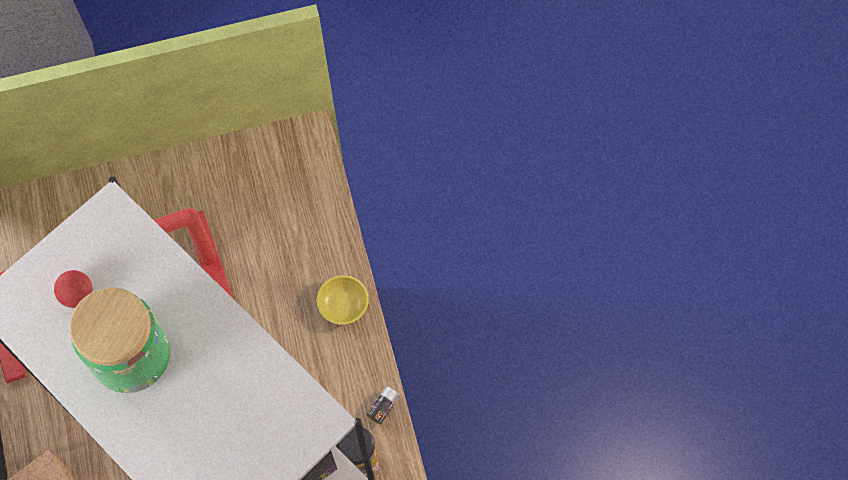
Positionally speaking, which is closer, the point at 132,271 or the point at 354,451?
the point at 132,271

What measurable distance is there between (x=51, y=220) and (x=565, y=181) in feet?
4.355

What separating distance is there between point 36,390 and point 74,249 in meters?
0.637

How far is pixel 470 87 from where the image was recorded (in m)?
3.258

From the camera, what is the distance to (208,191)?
2.204 meters

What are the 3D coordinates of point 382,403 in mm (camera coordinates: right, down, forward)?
(-60, 237, 2046)

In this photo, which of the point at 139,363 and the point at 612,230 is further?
the point at 612,230

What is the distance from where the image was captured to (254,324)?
1487 millimetres

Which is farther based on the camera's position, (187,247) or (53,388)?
(187,247)

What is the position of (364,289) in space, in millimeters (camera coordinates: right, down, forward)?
(-89, 74, 2117)

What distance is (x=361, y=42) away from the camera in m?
3.306

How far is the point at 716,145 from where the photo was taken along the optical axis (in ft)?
10.476

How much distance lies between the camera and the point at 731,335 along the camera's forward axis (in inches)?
119.16

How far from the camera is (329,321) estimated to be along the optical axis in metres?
2.100

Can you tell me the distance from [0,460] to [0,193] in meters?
0.741

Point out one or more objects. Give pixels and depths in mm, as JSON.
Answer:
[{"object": "jar", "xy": [119, 340], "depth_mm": 1371}, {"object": "battery", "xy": [383, 405], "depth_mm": 2046}]

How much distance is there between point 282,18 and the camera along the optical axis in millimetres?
1993

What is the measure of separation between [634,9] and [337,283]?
1.480 m
